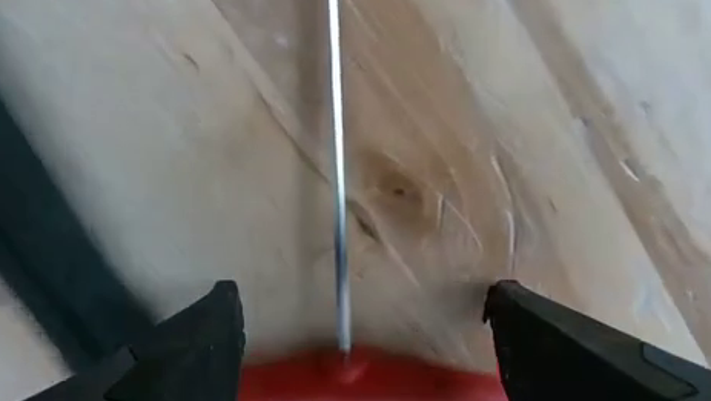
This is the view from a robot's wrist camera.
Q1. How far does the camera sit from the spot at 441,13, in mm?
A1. Approximately 94 mm

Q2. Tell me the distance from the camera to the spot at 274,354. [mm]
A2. Approximately 123 mm

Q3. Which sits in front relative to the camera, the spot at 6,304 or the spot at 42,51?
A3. The spot at 42,51

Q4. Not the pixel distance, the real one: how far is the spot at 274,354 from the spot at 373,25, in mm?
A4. Approximately 81 mm

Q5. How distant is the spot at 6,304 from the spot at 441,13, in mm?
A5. Approximately 125 mm

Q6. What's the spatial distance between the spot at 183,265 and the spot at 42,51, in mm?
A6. Approximately 54 mm

